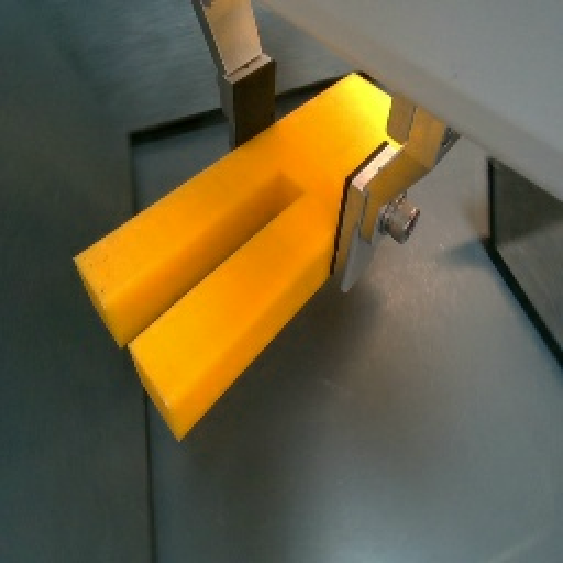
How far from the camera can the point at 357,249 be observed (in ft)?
0.39

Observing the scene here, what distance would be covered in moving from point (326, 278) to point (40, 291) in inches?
4.79

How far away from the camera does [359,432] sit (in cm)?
16.4

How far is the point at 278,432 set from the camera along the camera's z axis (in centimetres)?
16.4

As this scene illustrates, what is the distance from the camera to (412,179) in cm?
10.1

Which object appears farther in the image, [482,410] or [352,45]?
[482,410]

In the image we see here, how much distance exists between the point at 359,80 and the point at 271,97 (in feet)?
0.19

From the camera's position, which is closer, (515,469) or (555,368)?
(515,469)

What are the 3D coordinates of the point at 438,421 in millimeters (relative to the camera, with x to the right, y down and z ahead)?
(79, 50, 165)

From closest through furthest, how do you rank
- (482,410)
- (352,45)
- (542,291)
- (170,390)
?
(352,45) < (170,390) < (482,410) < (542,291)

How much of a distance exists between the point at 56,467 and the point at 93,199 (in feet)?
0.37

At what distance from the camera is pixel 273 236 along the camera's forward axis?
0.12 meters

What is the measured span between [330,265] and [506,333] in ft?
0.39

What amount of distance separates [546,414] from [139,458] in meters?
0.19

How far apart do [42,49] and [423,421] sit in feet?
0.90

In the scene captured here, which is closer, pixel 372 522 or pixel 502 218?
pixel 372 522

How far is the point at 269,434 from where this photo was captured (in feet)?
0.54

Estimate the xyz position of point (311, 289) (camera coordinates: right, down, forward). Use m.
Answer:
(0.014, 0.001, 0.128)

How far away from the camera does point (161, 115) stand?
9.90 inches

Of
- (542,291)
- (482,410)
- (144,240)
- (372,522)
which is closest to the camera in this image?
(144,240)

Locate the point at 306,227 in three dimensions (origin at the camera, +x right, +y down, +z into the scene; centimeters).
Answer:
(1.1, -1.5, 12.3)

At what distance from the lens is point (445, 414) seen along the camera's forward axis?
0.17 metres

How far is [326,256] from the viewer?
0.412 ft
